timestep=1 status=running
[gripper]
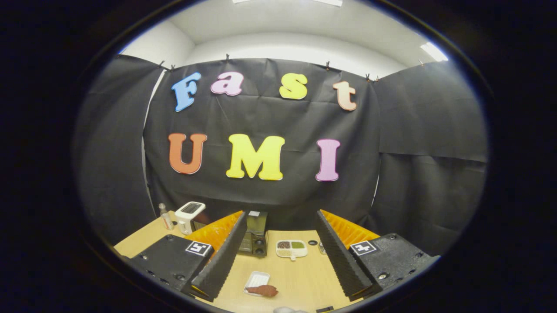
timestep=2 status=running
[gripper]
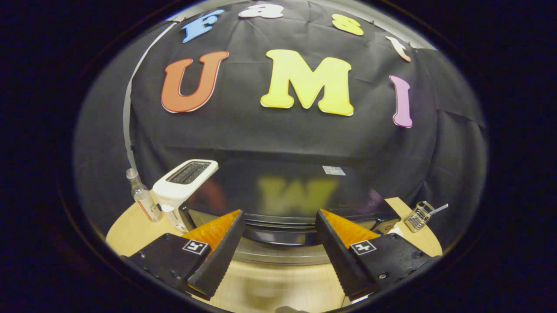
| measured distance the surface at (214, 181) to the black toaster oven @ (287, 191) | 13 centimetres |
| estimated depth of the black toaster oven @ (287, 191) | 22 centimetres |
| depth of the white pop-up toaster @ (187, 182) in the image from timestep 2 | 25 centimetres |
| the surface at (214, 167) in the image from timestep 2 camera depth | 33 centimetres |
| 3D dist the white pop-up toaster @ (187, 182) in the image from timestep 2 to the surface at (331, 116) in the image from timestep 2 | 51 centimetres |
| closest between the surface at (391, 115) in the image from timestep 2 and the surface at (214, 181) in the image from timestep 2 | The surface at (214, 181) in the image from timestep 2 |
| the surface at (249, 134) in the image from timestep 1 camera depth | 86 centimetres |
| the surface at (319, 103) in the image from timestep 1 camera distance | 88 centimetres |
